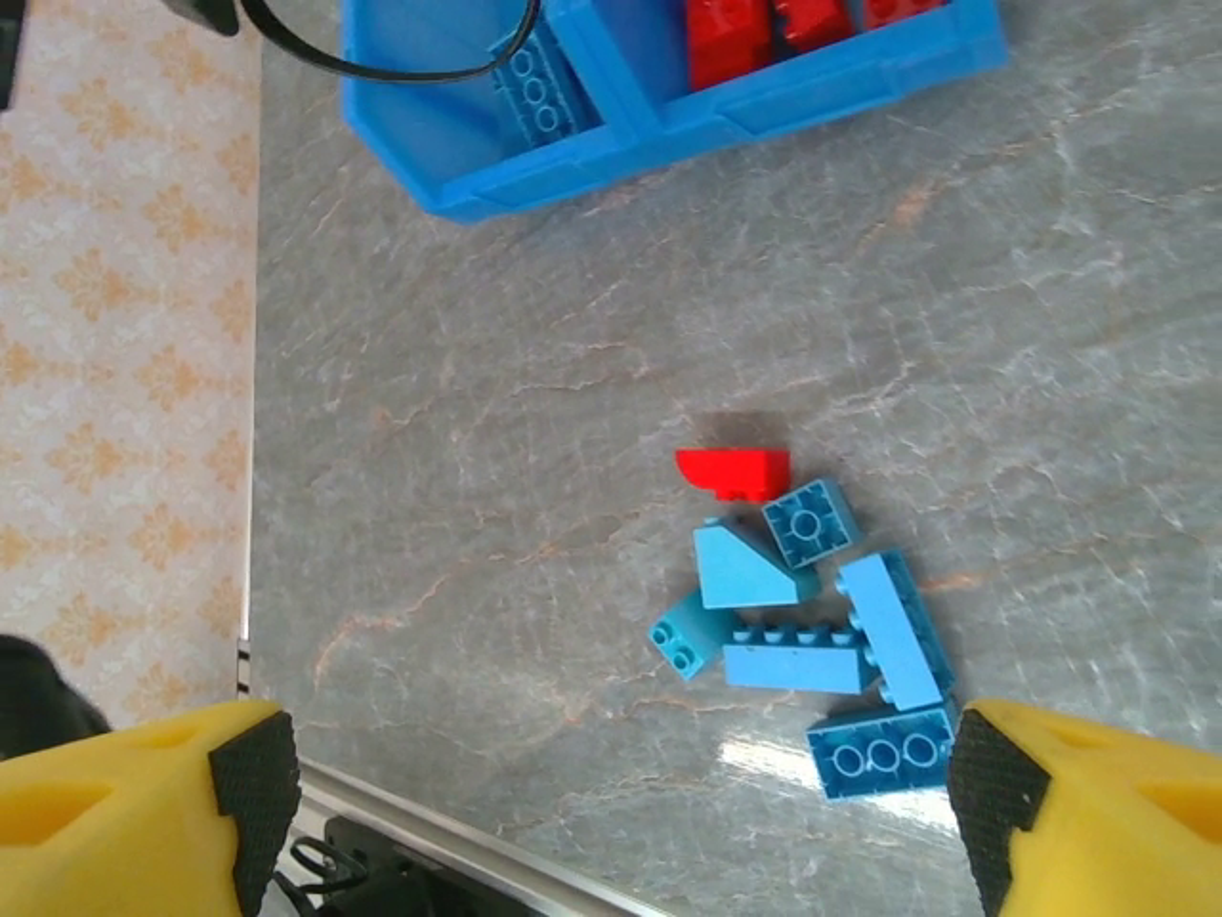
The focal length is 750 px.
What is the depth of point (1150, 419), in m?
0.285
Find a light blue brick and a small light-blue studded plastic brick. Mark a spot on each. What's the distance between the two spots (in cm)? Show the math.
Light blue brick: at (871, 753), depth ~ 32.2 cm
Small light-blue studded plastic brick: at (812, 524), depth ~ 34.8 cm
Gap across the image ~ 9.9 cm
Depth gap = 34.8 - 32.2 = 2.6 cm
Straight-line distance = sqrt(gap across the image**2 + depth gap**2) = sqrt(9.9**2 + 2.6**2) = 10.2 cm
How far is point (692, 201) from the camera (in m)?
0.401
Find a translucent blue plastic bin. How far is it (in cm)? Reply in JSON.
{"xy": [447, 142], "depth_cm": 44.0}
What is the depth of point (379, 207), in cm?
54.9
